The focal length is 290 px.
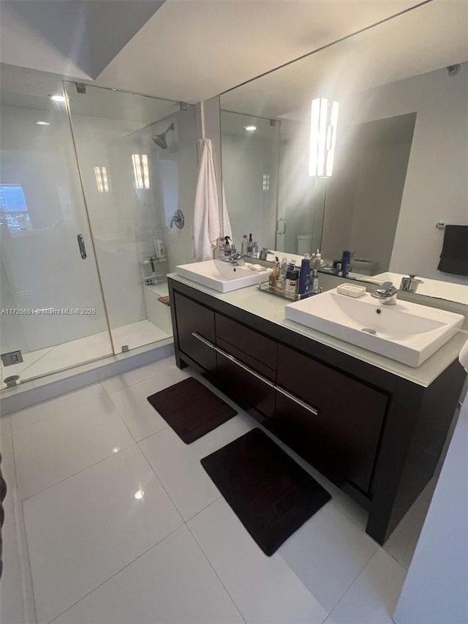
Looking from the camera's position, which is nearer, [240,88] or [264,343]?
[264,343]

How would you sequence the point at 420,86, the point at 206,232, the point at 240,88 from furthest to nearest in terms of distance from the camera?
the point at 206,232 → the point at 240,88 → the point at 420,86

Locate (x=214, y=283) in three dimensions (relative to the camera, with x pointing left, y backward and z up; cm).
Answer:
(12, -186, 18)

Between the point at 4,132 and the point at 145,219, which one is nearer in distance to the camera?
the point at 4,132

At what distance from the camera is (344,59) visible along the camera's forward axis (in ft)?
4.83

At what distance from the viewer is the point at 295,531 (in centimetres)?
131

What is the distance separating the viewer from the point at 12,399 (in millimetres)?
2031

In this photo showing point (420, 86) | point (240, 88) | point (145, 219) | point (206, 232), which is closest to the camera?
point (420, 86)

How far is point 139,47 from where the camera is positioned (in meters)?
1.45

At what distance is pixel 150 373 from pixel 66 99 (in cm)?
221

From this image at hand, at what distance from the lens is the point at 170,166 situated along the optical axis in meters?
2.87

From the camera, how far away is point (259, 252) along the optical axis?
7.53ft

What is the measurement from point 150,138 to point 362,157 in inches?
87.8

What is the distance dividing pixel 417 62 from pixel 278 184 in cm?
92

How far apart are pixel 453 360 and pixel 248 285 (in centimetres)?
118

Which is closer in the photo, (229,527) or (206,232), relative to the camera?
(229,527)

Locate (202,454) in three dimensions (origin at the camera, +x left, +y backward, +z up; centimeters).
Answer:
(18, -169, -84)

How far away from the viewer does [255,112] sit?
2.06m

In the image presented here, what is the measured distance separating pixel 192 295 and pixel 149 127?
1.90m

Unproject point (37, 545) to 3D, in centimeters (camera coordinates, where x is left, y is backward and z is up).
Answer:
(86, -127, -102)

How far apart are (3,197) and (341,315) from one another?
2.82 m

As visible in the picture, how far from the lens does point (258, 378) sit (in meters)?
1.65

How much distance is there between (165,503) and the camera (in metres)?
1.43
